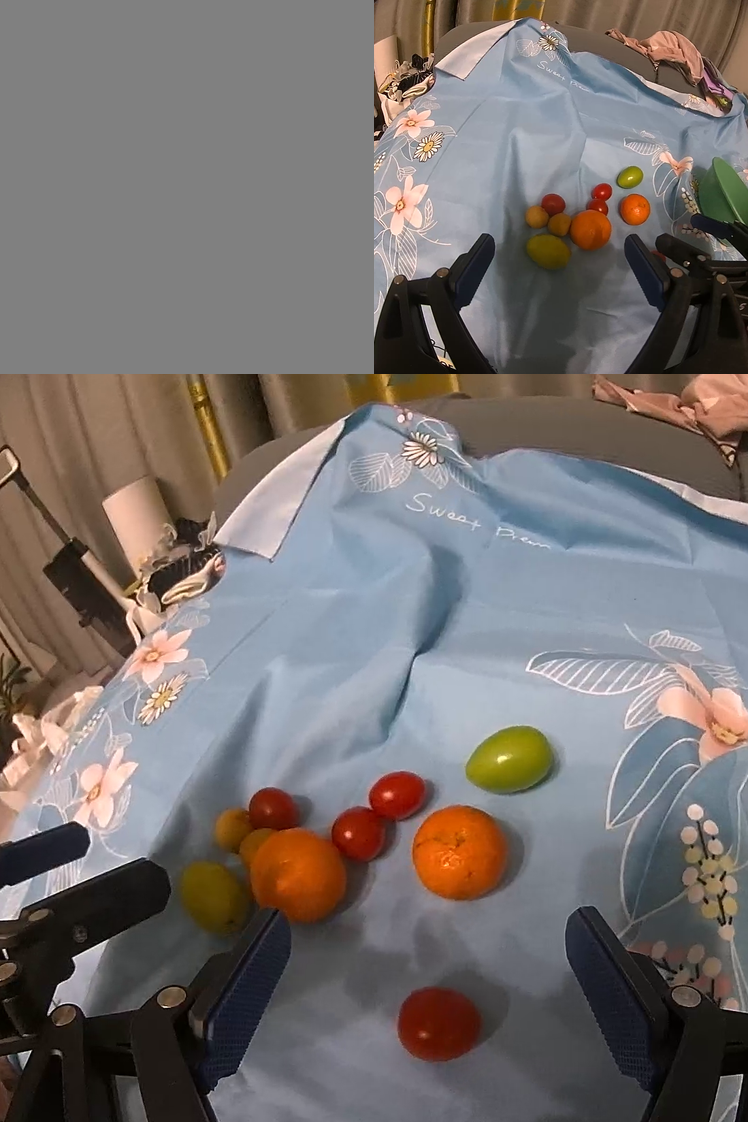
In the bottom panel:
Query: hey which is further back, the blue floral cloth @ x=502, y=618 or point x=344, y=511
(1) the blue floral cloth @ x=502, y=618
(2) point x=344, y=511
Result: 2
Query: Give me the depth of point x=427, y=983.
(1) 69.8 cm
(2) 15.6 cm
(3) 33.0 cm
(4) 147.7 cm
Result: 2
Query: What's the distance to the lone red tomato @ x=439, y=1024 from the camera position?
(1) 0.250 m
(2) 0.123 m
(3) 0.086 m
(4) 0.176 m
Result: 2
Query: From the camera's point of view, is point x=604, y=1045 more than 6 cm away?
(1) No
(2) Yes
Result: 2
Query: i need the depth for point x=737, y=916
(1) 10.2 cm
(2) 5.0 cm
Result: 1
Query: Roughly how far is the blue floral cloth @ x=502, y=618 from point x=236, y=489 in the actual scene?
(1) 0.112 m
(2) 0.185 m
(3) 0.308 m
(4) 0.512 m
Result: 4
